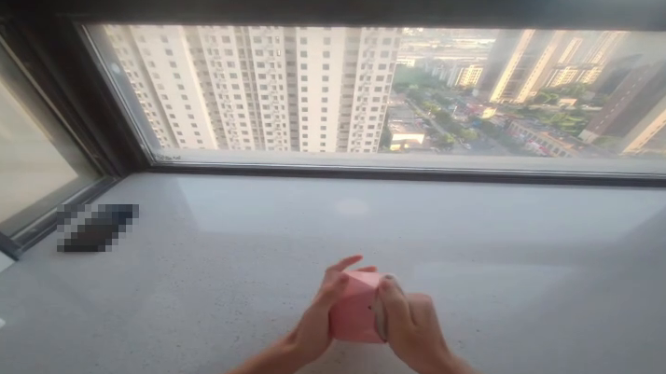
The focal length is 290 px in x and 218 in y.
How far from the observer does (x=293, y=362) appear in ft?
0.89

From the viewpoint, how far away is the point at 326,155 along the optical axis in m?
0.84

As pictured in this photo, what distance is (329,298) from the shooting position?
286mm

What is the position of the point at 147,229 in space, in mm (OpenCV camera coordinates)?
(-388, 115, 566)

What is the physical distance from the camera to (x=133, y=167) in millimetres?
772

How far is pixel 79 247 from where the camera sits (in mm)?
504

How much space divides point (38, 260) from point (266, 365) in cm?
52.4

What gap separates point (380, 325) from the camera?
28.5cm

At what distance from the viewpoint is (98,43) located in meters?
0.63

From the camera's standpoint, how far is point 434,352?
26.2cm

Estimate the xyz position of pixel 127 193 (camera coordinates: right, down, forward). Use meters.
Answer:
(-0.504, 0.023, 0.680)

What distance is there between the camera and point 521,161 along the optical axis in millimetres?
906

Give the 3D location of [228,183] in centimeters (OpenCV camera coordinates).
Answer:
(-27.9, -1.1, 75.7)
